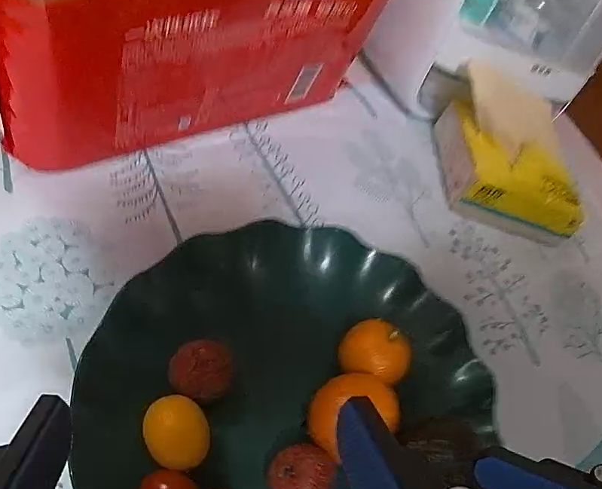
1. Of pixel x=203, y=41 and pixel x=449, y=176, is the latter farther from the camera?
Yes
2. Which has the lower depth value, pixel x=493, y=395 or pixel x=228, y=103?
Pixel x=493, y=395
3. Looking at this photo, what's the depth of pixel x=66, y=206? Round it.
About 27 cm
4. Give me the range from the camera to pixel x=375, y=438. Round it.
About 10 cm
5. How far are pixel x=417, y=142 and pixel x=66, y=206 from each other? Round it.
About 31 cm
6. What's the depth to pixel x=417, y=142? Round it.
About 42 cm
